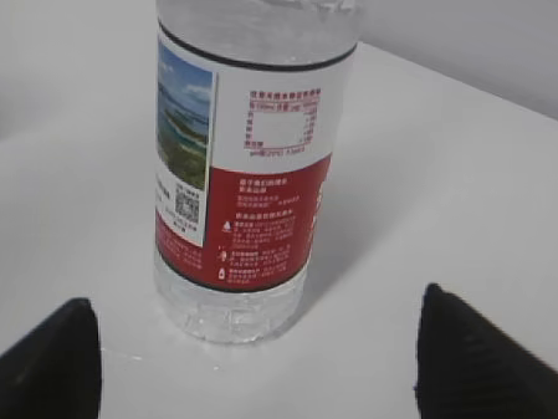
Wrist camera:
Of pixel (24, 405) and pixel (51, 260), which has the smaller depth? Pixel (24, 405).
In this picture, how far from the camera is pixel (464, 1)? 45.3 cm.
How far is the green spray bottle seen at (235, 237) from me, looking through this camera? I don't see the green spray bottle anywhere in the frame.
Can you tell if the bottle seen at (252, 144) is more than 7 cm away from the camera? Yes.
